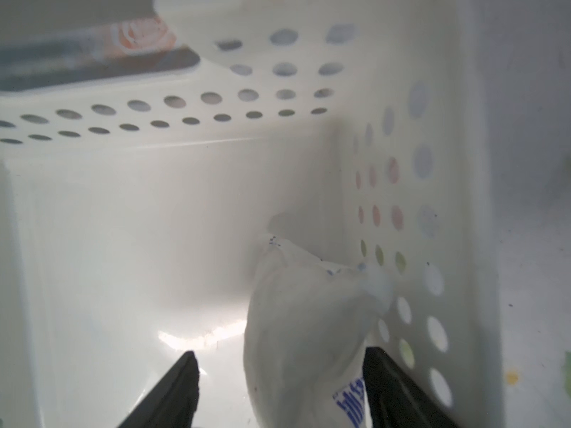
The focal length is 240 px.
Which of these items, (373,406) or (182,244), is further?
(182,244)

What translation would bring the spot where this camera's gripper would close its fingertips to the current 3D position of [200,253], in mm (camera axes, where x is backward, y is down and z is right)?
(-39, -33, -45)

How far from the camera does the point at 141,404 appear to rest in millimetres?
66

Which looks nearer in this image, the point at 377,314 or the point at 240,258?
the point at 377,314

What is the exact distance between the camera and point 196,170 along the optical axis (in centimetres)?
13.0

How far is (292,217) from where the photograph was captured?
13.1 cm

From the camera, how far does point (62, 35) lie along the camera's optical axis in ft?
0.412

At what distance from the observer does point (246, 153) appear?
0.424ft

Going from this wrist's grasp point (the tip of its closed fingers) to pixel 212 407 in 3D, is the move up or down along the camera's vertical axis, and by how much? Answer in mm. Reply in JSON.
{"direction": "down", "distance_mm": 52}

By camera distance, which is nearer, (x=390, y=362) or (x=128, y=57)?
(x=390, y=362)

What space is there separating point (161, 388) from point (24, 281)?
0.424 feet

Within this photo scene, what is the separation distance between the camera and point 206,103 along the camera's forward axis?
9.9 centimetres

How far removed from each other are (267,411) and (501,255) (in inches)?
5.60

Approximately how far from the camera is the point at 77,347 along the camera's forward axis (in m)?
0.134

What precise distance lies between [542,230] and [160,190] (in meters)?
0.208

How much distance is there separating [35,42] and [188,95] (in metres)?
0.109

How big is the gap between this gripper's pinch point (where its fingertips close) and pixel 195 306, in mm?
63

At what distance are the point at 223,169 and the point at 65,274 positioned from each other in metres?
0.108

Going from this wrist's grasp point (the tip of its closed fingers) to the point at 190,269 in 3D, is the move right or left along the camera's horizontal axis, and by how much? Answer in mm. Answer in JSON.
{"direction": "left", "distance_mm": 51}

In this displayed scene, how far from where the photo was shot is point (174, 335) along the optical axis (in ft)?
0.440

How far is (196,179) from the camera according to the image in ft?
0.426

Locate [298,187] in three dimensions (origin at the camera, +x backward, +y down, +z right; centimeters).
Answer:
(-13.0, -1.3, 0.7)

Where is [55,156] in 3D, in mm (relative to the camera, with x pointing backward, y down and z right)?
(-129, -30, -128)

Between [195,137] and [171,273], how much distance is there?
2.82 inches

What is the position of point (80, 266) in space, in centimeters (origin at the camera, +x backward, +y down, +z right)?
(-13.2, 2.8, -11.8)
